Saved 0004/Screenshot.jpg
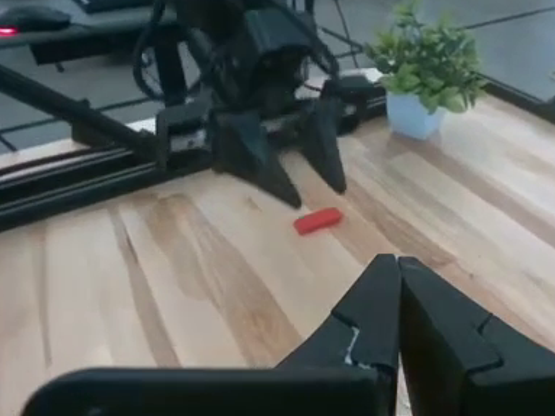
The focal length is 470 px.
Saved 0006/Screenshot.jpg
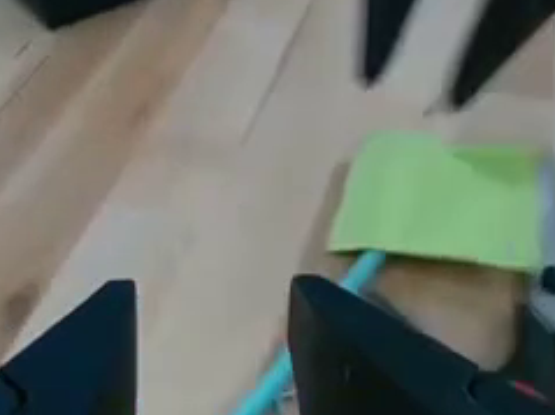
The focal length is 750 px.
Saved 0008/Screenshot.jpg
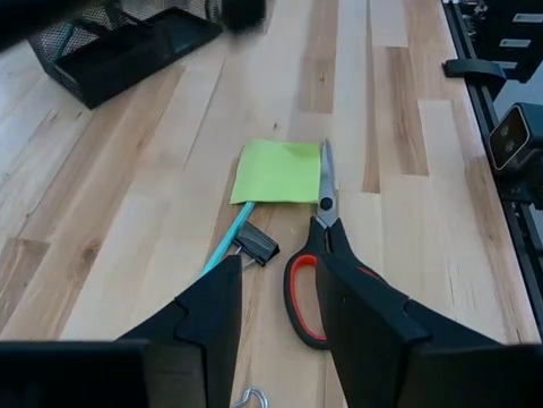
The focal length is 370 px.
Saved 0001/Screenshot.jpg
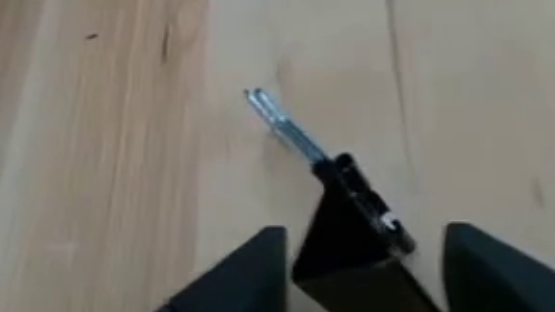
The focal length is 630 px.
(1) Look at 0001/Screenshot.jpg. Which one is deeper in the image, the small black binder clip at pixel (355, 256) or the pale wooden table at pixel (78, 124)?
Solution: pale wooden table
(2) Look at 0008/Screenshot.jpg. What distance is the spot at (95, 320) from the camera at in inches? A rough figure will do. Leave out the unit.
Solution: 10
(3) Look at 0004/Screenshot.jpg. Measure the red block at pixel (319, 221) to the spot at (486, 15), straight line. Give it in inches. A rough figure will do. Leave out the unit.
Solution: 167
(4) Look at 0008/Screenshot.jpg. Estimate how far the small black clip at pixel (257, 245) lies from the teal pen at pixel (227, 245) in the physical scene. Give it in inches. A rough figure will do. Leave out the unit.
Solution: 1
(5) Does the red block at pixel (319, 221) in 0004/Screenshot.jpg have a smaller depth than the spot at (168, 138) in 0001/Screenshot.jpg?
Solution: no
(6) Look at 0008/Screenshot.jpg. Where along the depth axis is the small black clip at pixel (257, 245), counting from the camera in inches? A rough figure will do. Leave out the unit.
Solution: 11
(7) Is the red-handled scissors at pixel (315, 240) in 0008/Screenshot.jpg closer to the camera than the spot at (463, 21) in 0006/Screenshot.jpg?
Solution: yes
